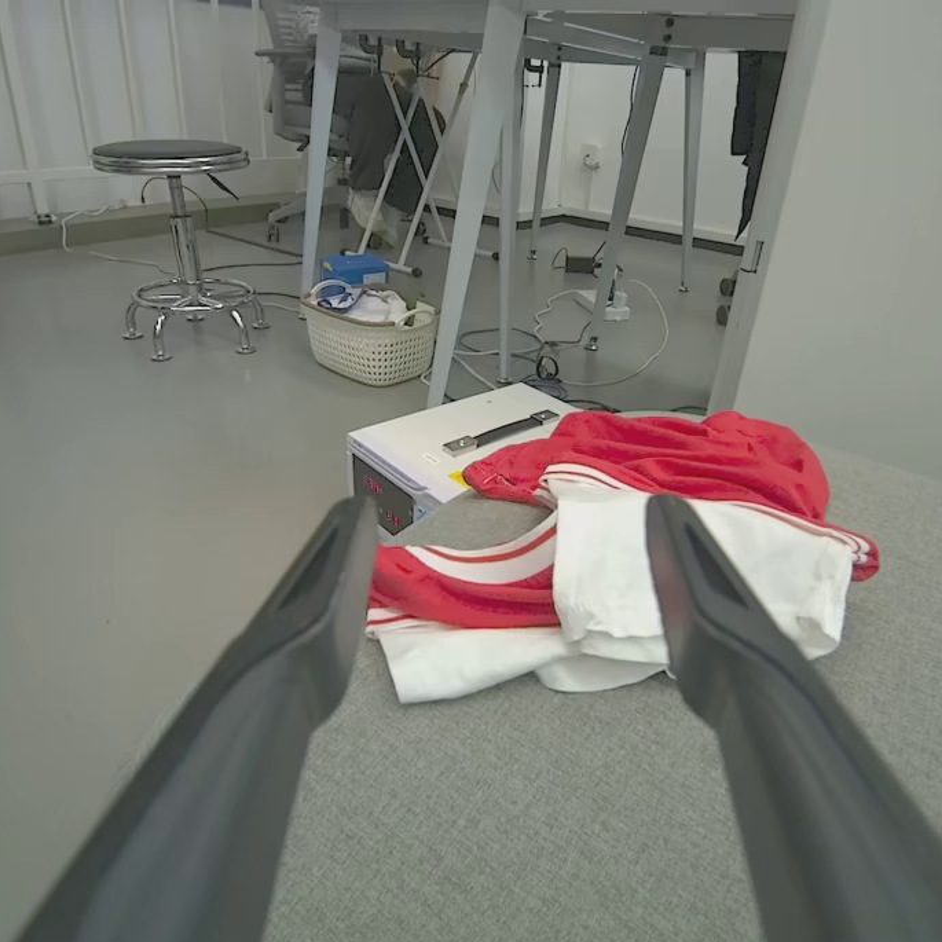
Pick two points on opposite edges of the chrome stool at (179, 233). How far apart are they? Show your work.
Real span ≈ 39.7 cm
Opposite edges: (168, 140), (189, 319)
Span in pixels = sqrt((189 - 168)^2 + (319 - 140)^2) = 180 px
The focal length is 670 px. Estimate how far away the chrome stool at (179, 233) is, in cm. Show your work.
Depth = focal length * real span / span in pixels = 670 * 39.7 / 180 = 147.8 cm
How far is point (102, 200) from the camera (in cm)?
257.3
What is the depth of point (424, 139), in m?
2.372
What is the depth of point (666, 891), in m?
0.219
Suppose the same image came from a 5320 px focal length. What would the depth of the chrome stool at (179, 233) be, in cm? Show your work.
Depth = focal length * real span / span in pixels = 5320 * 39.7 / 180 = 1173.4 cm
